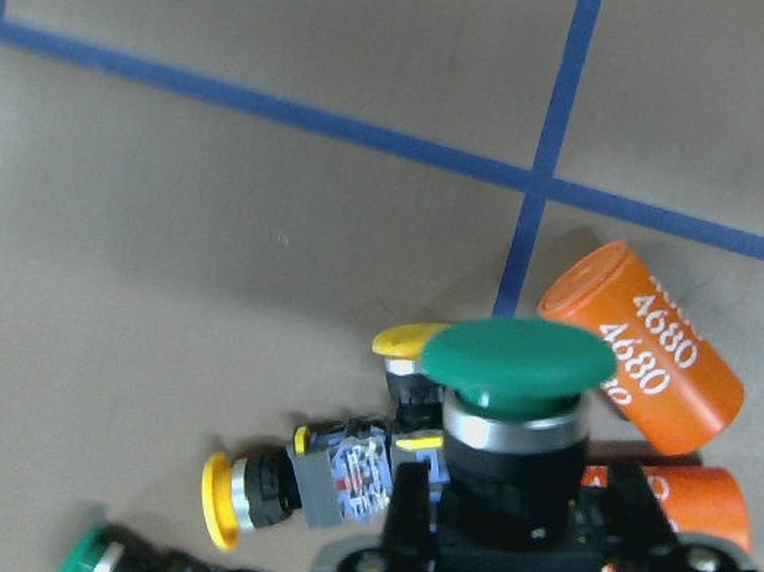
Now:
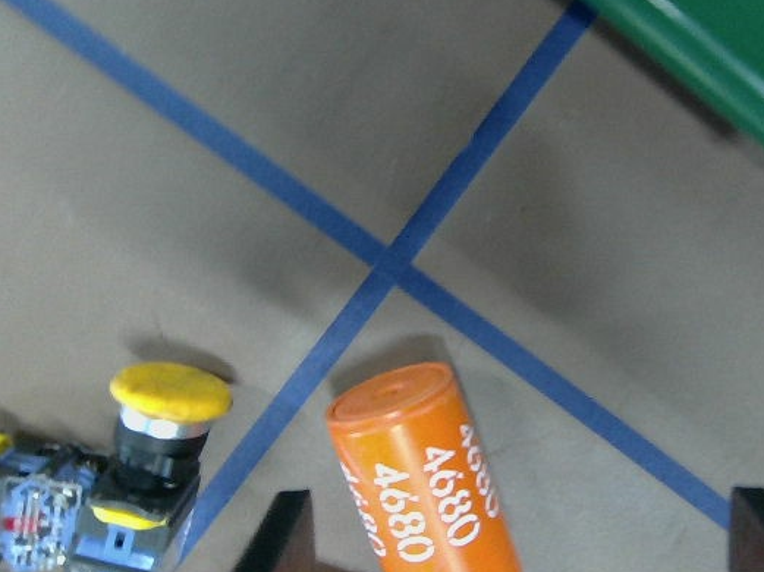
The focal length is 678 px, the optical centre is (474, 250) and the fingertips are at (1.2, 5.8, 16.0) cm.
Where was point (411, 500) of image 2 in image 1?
[636, 343]
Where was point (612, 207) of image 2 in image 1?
[695, 66]
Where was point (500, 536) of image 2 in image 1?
[713, 354]
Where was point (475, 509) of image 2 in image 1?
[687, 336]
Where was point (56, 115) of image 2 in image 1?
[250, 166]
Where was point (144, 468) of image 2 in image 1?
[423, 402]
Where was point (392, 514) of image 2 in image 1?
[626, 360]
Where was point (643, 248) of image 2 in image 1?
[733, 90]
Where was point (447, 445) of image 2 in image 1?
[647, 292]
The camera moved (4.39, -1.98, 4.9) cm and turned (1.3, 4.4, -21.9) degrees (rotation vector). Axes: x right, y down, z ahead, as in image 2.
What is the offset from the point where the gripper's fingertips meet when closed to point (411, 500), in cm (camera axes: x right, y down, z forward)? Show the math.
Same point in image 1: (636, 343)
Lens distortion: small
Without the rotation = (636, 343) rotated by (-1.3, -4.4, 21.9) degrees = (535, 401)
Parallax in x = 535 - 411 = 124 px
Pixels from centre = 535 - 474 = 61 px
Depth = (focal length * move right - pixels from centre * move ahead) / parallax = (678 * 4.39 - 61 * 4.9) / 124 = (2976.42 - 298.9) / 124 = 2677.52 / 124 = 21.6 cm
Right of the camera = (x - centre x) * depth / focal length = (411 - 474) * 21.6 / 678 = -2.0 cm
Down from the camera = (y - centre y) * depth / focal length = (500 - 250) * 21.6 / 678 = 8.0 cm
Offset = (right, down, depth) - fingertips = (-2.0, 8.0, 21.6) - (1.2, 5.8, 16.0) = (-3.2, 2.2, 5.6) cm
Would the fingertips close on that exact spot? no
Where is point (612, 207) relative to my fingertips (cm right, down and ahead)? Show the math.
Same point in image 1: (695, 66)
Lens distortion: small
Without the rotation = (695, 66) rotated by (-1.3, -4.4, 21.9) degrees = (687, 169)
Parallax in x = 687 - 612 = 75 px
Pixels from centre = 687 - 474 = 213 px
Depth = (focal length * move right - pixels from centre * move ahead) / parallax = (678 * 4.39 - 213 * 4.9) / 75 = (2976.42 - 1043.7) / 75 = 1932.72 / 75 = 25.8 cm
Right of the camera = (x - centre x) * depth / focal length = (612 - 474) * 25.8 / 678 = 5.3 cm
Down from the camera = (y - centre y) * depth / focal length = (207 - 250) * 25.8 / 678 = -1.6 cm
Offset = (right, down, depth) - fingertips = (5.3, -1.6, 25.8) - (1.2, 5.8, 16.0) = (4.1, -7.4, 9.8) cm
Would the fingertips close on that exact spot? no
